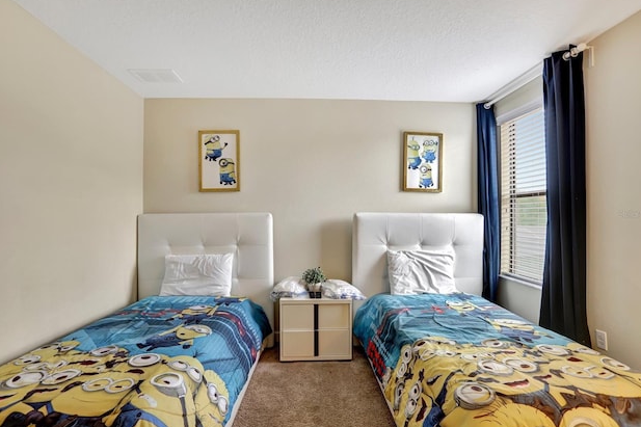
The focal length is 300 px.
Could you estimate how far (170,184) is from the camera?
115 inches

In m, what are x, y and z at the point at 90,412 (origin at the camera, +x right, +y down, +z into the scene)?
(-0.83, 0.72, 1.08)

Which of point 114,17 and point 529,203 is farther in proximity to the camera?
point 529,203

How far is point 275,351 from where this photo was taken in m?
2.70

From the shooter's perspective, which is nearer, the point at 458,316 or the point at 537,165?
the point at 458,316

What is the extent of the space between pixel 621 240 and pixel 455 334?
1.13m

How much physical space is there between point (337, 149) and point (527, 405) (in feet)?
7.82

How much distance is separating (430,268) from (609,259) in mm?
1181

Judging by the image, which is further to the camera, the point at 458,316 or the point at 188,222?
the point at 188,222

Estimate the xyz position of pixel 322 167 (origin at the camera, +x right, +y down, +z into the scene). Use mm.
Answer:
(23, -454, 2948)

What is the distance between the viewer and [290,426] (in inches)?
68.8

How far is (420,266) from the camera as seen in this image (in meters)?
2.67

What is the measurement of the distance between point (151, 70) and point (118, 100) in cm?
45

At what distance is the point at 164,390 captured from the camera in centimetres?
122

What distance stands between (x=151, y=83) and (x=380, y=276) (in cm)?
266

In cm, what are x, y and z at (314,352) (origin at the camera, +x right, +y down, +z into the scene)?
(-5, 116, 248)

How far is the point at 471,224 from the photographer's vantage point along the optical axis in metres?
2.83

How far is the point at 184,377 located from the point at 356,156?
230cm

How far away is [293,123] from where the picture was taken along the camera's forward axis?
9.64 ft

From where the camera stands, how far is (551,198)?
6.83 feet

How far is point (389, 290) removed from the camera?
9.05 ft

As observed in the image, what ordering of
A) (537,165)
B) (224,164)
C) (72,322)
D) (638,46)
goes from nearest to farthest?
(638,46)
(72,322)
(537,165)
(224,164)

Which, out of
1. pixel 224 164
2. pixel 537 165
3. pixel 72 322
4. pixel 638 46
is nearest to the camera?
pixel 638 46
